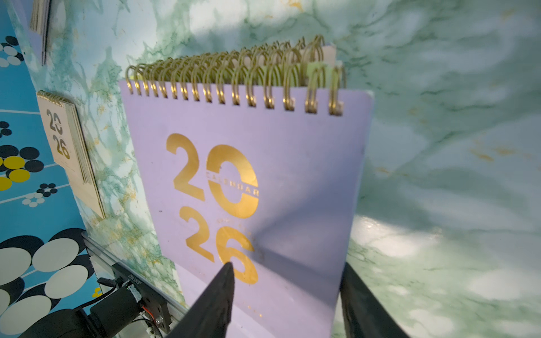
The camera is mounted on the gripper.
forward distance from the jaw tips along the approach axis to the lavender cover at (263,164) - 0.007 metres.
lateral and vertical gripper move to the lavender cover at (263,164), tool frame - Left: 0.008 metres; up: 0.054 metres.
